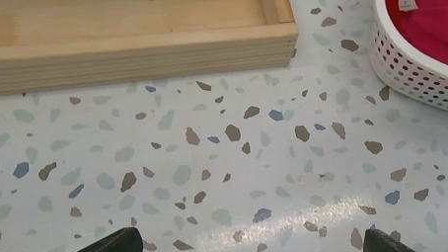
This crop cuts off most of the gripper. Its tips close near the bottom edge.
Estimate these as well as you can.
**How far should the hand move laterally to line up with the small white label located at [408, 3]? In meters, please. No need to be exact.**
From here, 0.14 meters right.

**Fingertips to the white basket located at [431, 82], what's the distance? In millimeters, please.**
305 millimeters away.

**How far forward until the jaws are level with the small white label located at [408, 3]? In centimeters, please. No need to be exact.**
Close to 29 centimeters.

